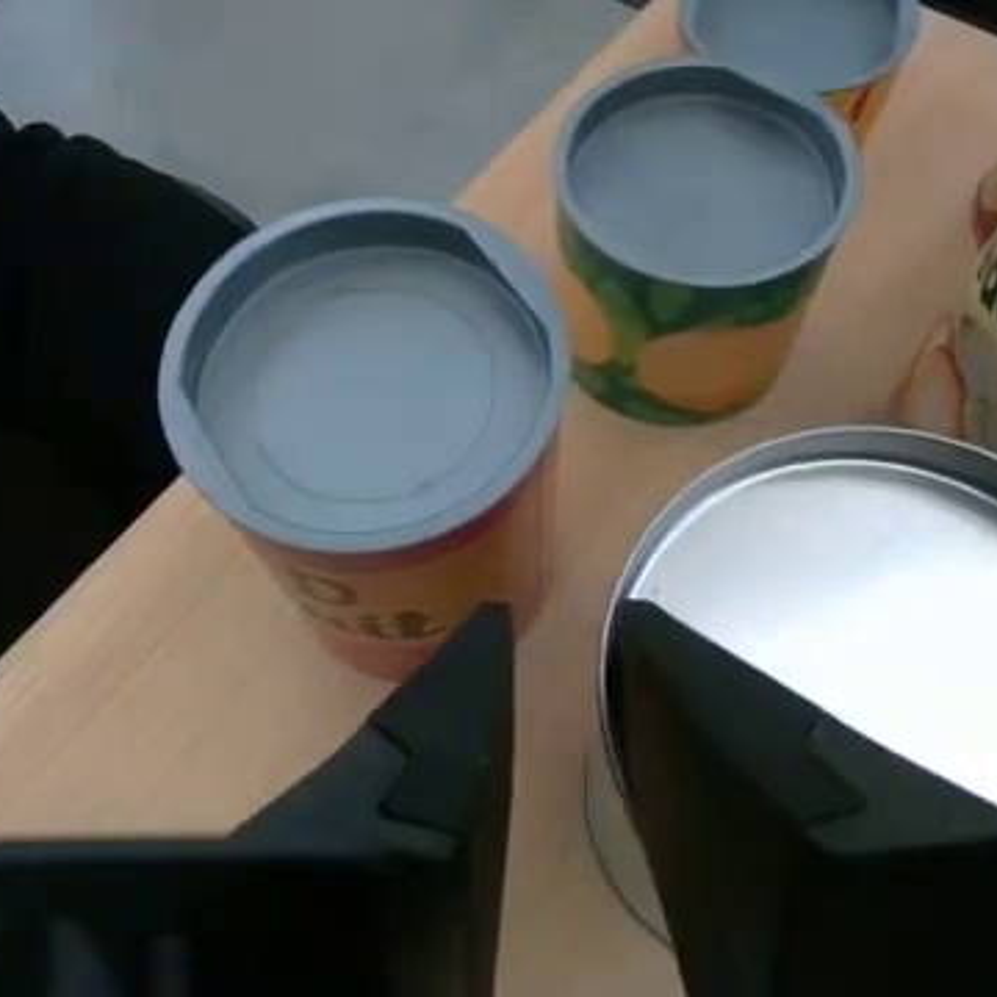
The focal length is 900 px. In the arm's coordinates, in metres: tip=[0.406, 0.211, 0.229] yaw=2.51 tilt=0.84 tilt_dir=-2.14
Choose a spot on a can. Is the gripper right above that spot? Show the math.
Can: pixel (364, 378)
Where the gripper would land: (564, 788)
Gap right in the picture ≈ -0.031 m
Gap up in the picture ≈ 0.049 m
Picture right, in the arm's axes = (cos(yaw), sin(yaw)) = (cos(2.51), sin(2.51)) = (-0.807, 0.590)
Picture up, in the arm's axes = (-sin(yaw), cos(yaw)) = (-0.590, -0.807)
Move = gap right * picture right + gap up * picture up = -0.031 * (-0.807, 0.590) + 0.049 * (-0.590, -0.807) = (-0.004, -0.058) m
Target = tip + move = (0.406, 0.211) + (-0.004, -0.058) = (0.402, 0.153) m
Distance to move = sqrt((-0.004)^2 + (-0.058)^2) = 0.058 m
Lined up (within 0.02 m)? 0.058 >= 0.02, so no
